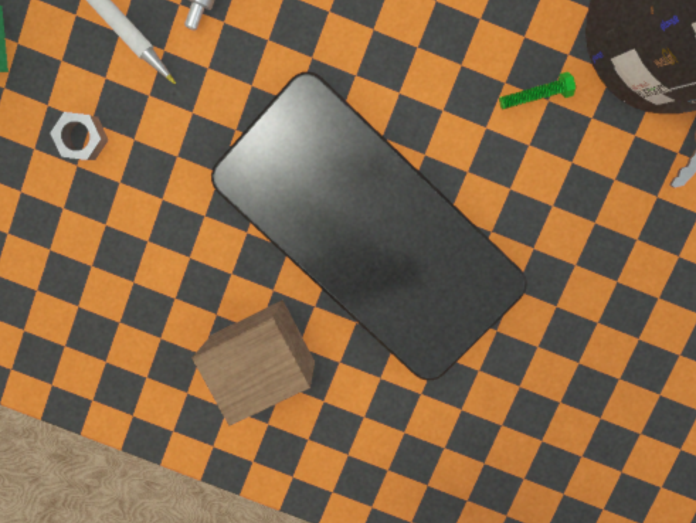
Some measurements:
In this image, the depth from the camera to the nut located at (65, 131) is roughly 28.9 centimeters.
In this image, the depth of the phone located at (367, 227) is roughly 29.2 centimeters.
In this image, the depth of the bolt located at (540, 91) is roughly 28.5 centimeters.
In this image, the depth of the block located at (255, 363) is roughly 26.9 centimeters.
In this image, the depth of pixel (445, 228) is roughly 29.2 centimeters.
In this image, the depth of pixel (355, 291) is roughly 29.6 centimeters.
